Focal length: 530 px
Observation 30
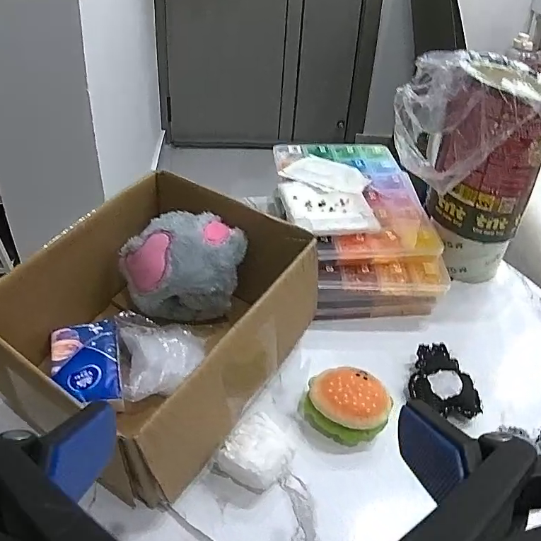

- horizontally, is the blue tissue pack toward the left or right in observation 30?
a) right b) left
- b
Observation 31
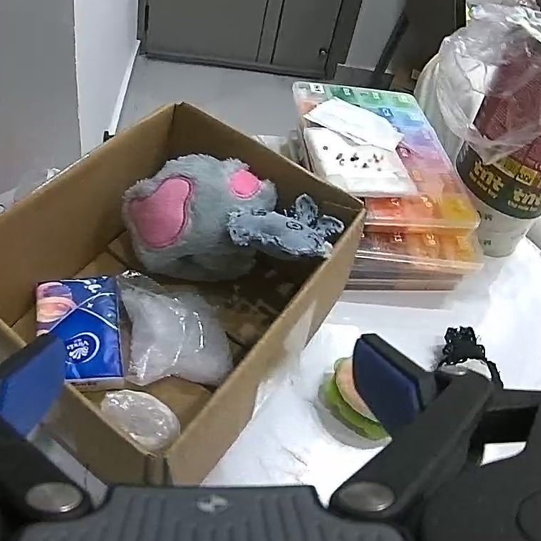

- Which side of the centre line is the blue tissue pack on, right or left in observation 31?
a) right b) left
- b
